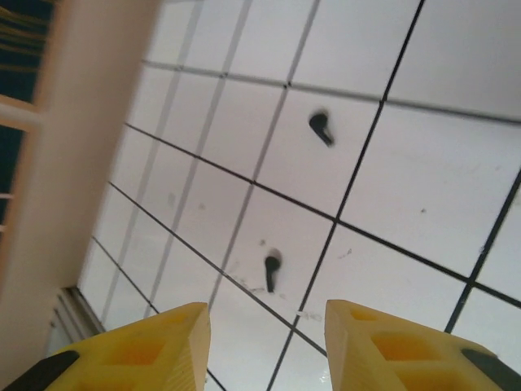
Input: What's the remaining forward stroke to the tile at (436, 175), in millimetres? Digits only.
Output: 134
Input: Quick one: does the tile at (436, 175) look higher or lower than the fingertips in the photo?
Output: higher
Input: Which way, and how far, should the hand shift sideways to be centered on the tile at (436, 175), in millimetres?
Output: right: 117
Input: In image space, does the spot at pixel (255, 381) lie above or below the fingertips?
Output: below
